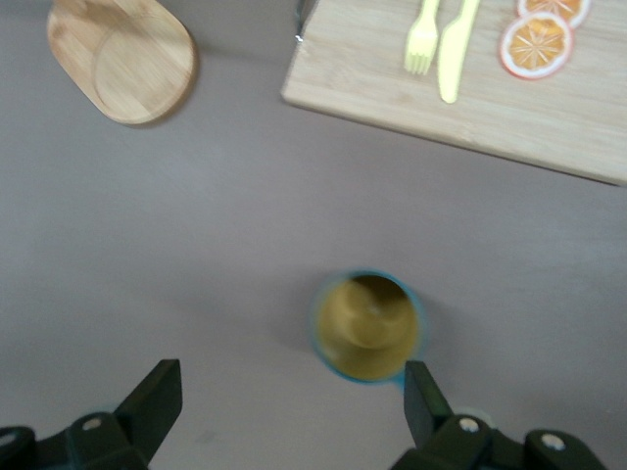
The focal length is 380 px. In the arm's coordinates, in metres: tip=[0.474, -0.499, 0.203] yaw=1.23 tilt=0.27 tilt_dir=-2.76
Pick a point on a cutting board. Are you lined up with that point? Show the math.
Cutting board: at (127, 53)
Going straight down, the gripper lands at: (345, 327)
Offset right in the picture ≈ -0.243 m
Offset up in the picture ≈ 0.312 m
Picture right, in the arm's axes = (cos(yaw), sin(yaw)) = (cos(1.23), sin(1.23)) = (0.334, 0.942)
Picture up, in the arm's axes = (-sin(yaw), cos(yaw)) = (-0.942, 0.334)
Move = offset right * picture right + offset up * picture up = -0.243 * (0.334, 0.942) + 0.312 * (-0.942, 0.334) = (-0.375, -0.125) m
Target = tip + move = (0.474, -0.499) + (-0.375, -0.125) = (0.099, -0.624) m
Distance to move = sqrt((-0.375)^2 + (-0.125)^2) = 0.395 m
Lined up (within 0.02 m)? 0.395 >= 0.02, so no
